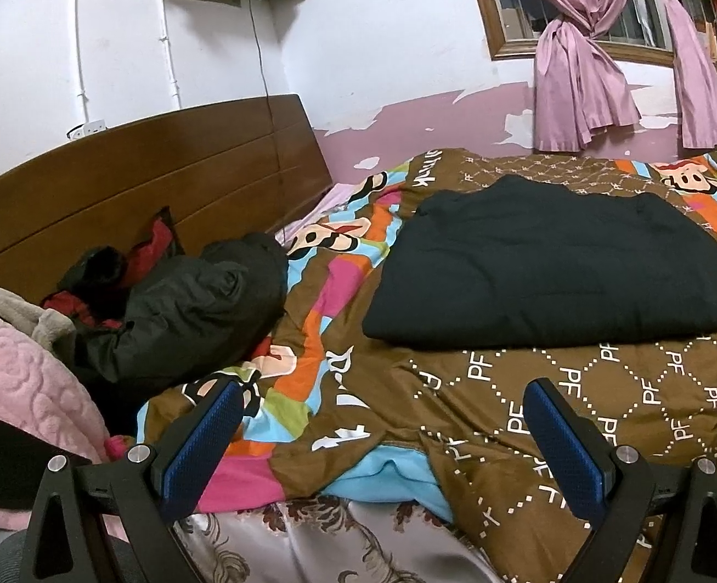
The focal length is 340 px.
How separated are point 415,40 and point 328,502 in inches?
59.79

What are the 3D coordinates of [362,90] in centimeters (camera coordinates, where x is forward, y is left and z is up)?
(129.3, -0.5, 88.0)

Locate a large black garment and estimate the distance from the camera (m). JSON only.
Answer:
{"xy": [554, 267], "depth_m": 0.319}

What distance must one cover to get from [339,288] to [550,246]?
1.308 feet

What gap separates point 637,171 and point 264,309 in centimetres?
125.6

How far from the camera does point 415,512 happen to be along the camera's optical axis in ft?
0.754

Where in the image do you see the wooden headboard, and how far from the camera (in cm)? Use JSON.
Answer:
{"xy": [131, 190], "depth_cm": 61.6}

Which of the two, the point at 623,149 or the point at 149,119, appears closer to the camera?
the point at 149,119

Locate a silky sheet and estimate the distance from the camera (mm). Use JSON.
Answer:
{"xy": [323, 564], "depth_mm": 210}

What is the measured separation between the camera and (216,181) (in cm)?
86.7

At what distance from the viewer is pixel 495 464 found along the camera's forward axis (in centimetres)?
25.1

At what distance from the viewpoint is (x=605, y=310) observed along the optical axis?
290mm

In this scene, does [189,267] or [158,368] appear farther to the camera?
[189,267]

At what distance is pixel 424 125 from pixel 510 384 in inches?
49.98

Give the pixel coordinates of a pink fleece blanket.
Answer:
(11, 393)

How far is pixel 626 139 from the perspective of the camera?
98.7cm

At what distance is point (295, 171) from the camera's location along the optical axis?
125.9 cm

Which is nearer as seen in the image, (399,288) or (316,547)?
(316,547)

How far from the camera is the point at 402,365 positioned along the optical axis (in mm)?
368

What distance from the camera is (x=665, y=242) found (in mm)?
317

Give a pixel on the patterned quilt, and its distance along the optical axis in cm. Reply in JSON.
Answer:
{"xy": [497, 442], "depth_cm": 29.6}

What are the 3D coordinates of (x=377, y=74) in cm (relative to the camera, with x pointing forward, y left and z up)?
(123.4, -6.9, 93.1)
